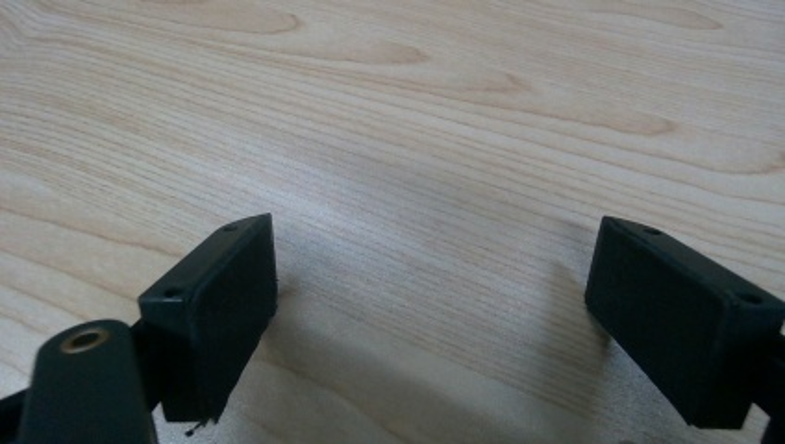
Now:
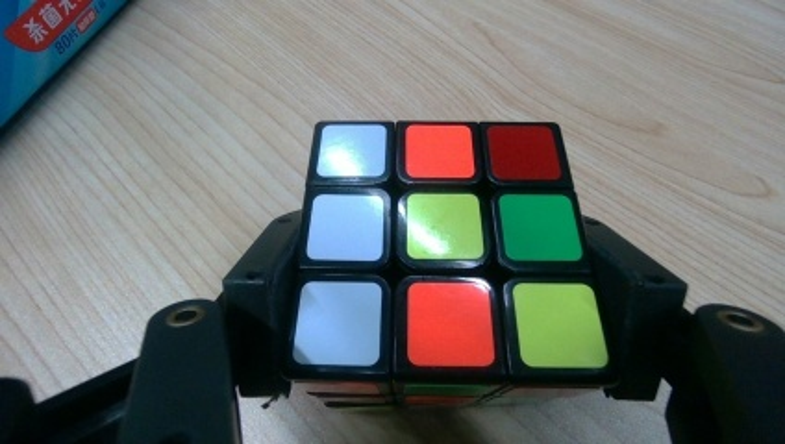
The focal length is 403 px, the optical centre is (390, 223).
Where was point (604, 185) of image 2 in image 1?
[139, 60]
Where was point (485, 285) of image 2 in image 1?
out of view
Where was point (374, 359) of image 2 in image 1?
out of view
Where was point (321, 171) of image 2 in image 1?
out of view
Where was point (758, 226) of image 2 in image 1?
[284, 55]
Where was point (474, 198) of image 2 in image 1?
out of view
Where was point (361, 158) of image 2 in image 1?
out of view
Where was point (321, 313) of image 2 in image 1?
out of view
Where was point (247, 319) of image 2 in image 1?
on the gripper
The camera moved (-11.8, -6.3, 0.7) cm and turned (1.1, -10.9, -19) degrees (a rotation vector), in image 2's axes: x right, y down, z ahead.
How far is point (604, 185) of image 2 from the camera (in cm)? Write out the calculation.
In image 1: (139, 60)
Lens distortion: small
Without the rotation = (139, 60) rotated by (-1.1, 10.9, 19) degrees = (293, 27)
Shift in x = 293 − 604 = -311 px
Pixels from centre = 293 − 390 = -97 px
Depth = (focal length × move right − pixels from centre × move ahead) / shift = (403 × (-11.8) − (-97) × 0.7) / (-311) = (-4755.4 − (-67.9)) / (-311) = -4687.5 / (-311) = 15.1 cm
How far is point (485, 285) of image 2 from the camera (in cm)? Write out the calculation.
In image 1: out of view, so can't triangulate
Depth ≈ 6.9 cm
